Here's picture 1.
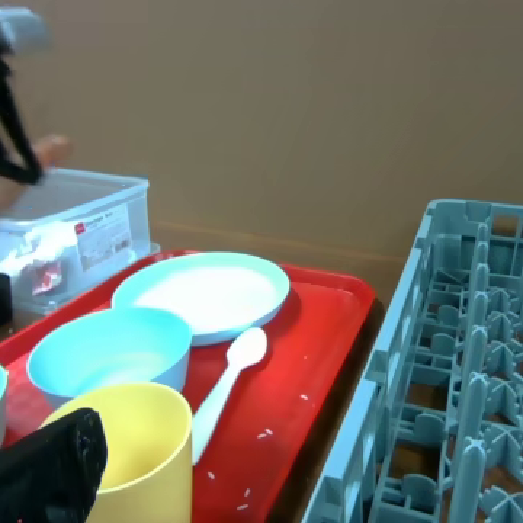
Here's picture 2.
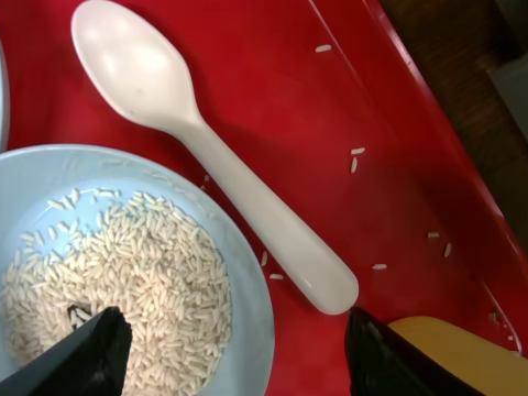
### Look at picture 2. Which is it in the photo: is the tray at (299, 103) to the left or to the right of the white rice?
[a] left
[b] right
[b]

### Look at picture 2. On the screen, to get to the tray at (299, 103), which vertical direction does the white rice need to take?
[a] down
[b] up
[b]

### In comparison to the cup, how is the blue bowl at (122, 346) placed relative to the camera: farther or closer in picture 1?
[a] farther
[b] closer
[a]

